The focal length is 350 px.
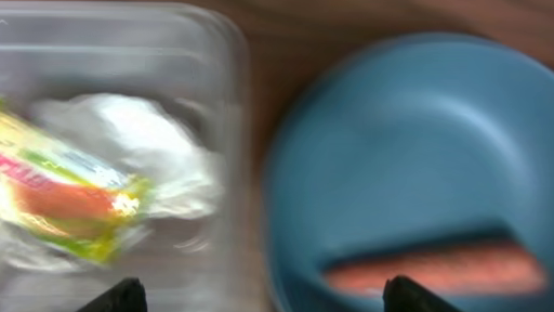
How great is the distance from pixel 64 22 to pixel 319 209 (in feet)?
0.711

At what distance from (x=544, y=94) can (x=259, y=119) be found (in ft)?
0.548

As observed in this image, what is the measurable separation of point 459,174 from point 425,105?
51 mm

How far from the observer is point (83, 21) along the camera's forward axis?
24.0 centimetres

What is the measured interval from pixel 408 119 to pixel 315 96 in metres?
0.074

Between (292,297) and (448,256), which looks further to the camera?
(448,256)

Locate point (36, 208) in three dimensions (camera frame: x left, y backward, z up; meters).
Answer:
(0.124, -0.173, -0.027)

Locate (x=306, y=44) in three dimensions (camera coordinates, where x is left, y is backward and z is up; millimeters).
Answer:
(-20, -246, 76)

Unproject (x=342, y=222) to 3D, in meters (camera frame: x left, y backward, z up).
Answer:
(-0.043, -0.231, -0.044)

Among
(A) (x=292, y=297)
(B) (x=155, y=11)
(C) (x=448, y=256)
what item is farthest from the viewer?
(B) (x=155, y=11)

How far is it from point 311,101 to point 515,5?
0.173m

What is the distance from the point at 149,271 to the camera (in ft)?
0.746

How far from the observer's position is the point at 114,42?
0.240 meters

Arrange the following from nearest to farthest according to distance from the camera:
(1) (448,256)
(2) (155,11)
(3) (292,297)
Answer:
(3) (292,297) → (1) (448,256) → (2) (155,11)

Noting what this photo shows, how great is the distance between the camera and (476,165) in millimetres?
236

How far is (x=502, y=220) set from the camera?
23.2 centimetres

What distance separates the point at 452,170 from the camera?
237mm

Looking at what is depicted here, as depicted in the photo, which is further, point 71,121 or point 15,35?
point 15,35

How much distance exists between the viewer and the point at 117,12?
0.242 metres

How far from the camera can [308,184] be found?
8.95 inches

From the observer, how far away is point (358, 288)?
0.222 m

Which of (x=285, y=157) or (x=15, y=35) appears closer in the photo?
(x=285, y=157)

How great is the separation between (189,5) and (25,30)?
0.115 metres
